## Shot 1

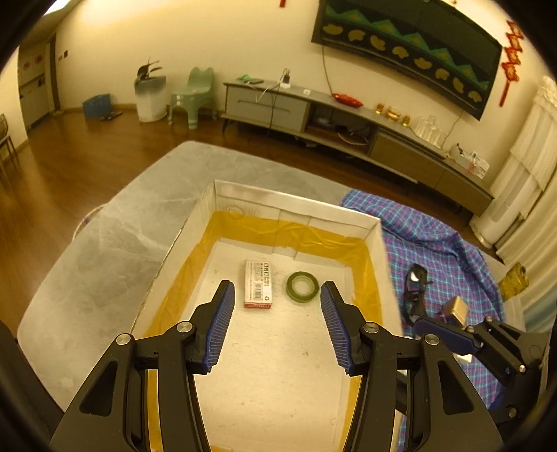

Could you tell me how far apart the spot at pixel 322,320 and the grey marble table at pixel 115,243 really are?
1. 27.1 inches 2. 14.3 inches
2
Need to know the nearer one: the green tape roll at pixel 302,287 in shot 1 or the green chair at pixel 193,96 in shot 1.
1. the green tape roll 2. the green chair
1
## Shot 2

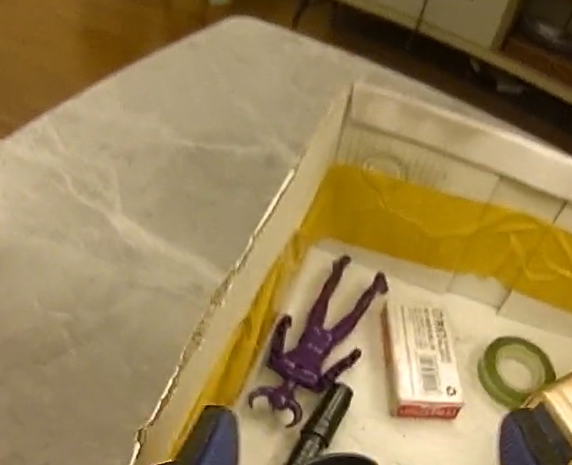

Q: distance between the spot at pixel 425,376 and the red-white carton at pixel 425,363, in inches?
0.3 inches.
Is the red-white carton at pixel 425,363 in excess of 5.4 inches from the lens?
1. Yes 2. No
1
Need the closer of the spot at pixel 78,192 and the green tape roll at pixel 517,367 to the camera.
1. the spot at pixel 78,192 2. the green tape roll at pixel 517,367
2
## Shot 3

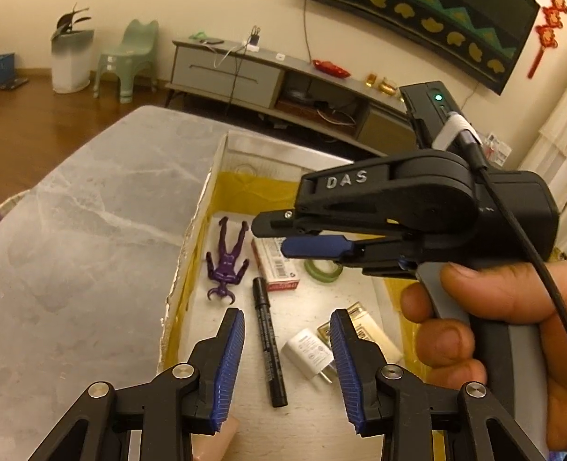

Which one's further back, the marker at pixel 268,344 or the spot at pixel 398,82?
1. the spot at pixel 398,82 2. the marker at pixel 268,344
1
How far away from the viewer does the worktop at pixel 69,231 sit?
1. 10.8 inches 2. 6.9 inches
1
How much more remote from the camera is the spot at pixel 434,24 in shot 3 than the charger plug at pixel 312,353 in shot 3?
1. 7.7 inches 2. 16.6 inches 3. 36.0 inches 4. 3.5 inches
3
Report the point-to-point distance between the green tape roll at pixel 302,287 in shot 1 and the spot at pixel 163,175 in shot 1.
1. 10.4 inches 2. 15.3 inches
2
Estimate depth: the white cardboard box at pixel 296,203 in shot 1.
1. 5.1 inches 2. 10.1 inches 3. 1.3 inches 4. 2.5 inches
2
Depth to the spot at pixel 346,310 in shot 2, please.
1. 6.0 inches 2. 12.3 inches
2
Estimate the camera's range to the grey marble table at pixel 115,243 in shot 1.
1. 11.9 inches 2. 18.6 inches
1
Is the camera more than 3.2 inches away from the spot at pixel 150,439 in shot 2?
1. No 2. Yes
2
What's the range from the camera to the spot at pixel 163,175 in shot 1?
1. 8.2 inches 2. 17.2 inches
2
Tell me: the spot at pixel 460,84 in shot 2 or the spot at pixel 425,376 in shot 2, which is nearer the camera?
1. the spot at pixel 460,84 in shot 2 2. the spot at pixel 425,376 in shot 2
2
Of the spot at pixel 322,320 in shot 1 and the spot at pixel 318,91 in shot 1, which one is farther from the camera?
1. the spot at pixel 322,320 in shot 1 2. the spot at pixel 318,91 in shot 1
2
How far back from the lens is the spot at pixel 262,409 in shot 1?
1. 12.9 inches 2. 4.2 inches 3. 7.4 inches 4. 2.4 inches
3
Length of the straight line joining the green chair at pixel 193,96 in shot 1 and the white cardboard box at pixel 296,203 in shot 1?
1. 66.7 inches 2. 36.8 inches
1
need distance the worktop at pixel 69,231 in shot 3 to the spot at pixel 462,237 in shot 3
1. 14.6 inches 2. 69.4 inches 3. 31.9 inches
1
